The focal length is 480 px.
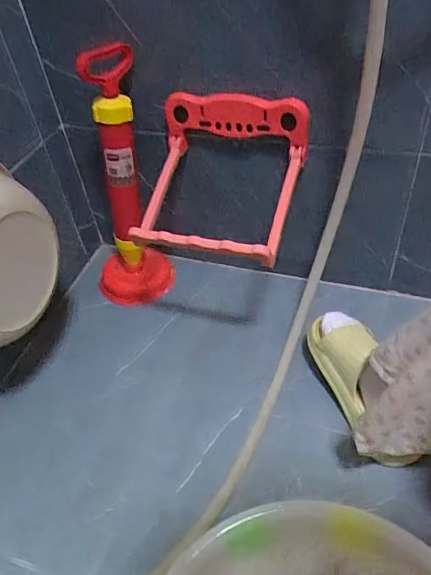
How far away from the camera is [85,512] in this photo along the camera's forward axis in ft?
2.150

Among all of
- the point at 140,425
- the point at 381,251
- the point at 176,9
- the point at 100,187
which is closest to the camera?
the point at 176,9

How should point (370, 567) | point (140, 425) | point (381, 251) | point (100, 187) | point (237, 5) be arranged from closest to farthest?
point (370, 567), point (237, 5), point (140, 425), point (381, 251), point (100, 187)

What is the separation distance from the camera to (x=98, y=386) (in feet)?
2.622

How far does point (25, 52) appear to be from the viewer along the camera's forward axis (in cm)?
75.1

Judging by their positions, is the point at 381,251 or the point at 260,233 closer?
the point at 381,251

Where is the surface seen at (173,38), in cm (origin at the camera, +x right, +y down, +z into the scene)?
(-6.7, -39.4, 77.2)

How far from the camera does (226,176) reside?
86.4 cm

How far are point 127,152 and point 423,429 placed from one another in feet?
1.939

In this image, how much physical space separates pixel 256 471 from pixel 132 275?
0.455 metres

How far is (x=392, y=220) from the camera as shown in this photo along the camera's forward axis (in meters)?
0.800

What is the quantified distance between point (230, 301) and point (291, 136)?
32.9 cm

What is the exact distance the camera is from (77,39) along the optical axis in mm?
851

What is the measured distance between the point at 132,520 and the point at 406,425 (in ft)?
1.258

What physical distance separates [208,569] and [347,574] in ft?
0.494

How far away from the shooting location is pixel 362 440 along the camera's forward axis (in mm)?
572

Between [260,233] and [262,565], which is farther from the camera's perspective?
[260,233]

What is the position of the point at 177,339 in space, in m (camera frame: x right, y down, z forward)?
(-0.069, 0.094, 0.857)

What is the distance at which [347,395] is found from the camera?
70.8 centimetres

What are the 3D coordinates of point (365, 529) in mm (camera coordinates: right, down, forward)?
(162, 263, 512)

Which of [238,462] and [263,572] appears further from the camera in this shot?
[238,462]

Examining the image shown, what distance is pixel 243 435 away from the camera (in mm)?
725

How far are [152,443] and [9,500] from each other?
0.698ft
